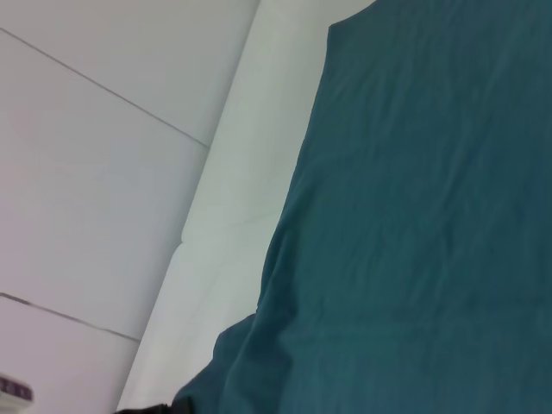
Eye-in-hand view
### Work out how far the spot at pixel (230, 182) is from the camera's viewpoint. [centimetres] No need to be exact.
84 centimeters.

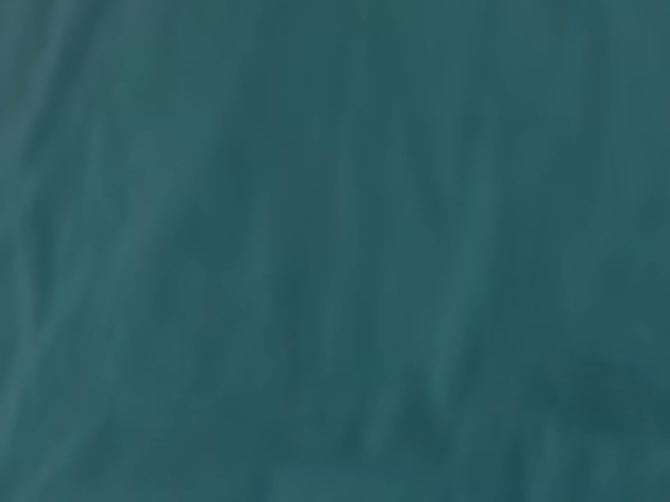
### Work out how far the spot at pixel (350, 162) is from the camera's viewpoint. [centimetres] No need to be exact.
31 centimeters.

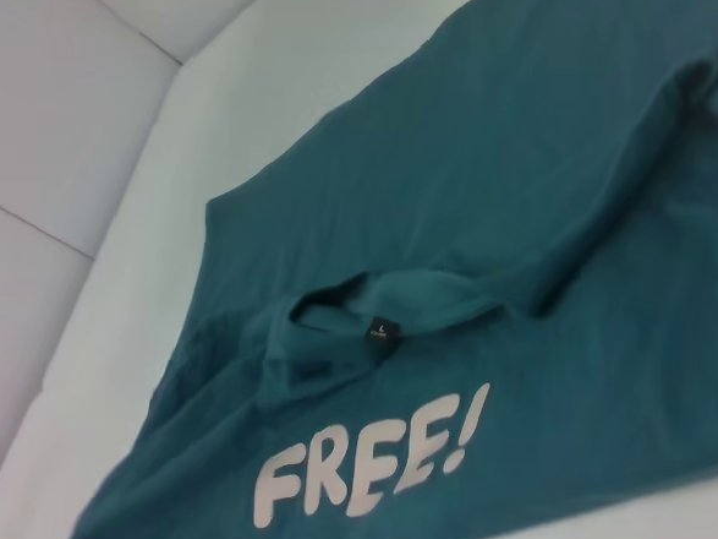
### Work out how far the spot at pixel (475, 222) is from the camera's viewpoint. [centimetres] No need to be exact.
45 centimeters.

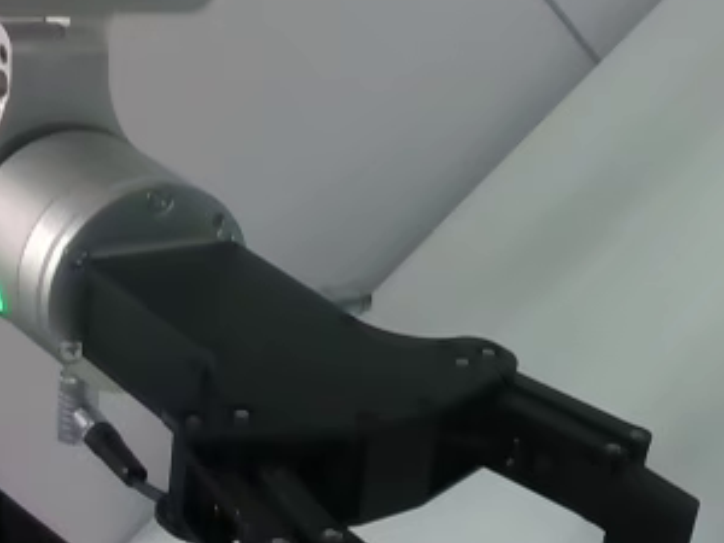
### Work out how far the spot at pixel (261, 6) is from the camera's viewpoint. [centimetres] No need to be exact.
79 centimeters.

